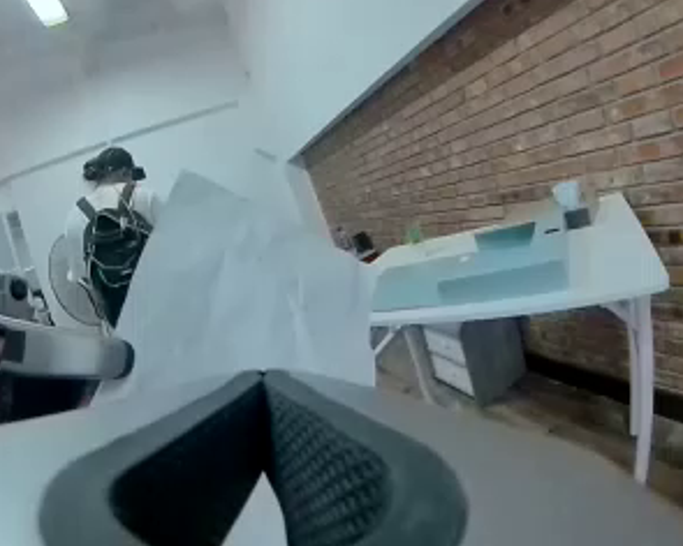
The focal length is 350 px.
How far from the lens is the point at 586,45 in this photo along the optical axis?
2.422 feet

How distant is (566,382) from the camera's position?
1.356 meters

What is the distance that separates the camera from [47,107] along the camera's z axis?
6.968ft

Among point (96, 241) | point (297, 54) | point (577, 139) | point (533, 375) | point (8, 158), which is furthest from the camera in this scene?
point (8, 158)

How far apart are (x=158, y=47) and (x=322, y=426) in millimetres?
3517

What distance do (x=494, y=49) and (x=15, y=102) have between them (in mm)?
3586

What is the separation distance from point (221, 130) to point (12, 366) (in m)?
3.057

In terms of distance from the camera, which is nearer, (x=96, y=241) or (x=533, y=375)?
(x=96, y=241)

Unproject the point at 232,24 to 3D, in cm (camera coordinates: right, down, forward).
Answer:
(-95.1, -227.3, 256.5)

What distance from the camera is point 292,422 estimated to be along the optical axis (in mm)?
101

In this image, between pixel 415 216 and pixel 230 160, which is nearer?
pixel 415 216

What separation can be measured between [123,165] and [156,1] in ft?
6.543

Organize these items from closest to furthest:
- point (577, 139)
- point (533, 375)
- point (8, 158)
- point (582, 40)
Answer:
point (582, 40), point (577, 139), point (533, 375), point (8, 158)

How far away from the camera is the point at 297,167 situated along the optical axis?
295.5 cm

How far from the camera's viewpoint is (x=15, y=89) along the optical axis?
1952mm

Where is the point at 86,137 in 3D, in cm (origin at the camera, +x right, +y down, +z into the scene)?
(-216.7, -107.6, 232.4)

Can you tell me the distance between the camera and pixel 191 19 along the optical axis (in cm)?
250.1

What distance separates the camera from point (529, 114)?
39.76 inches

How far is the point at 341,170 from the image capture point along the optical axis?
236.6cm

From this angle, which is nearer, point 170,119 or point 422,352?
point 422,352

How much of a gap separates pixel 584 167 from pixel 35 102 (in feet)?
12.246

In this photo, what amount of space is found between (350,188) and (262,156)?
1.053 metres

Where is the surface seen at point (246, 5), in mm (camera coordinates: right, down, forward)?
(-679, -2049, 2110)
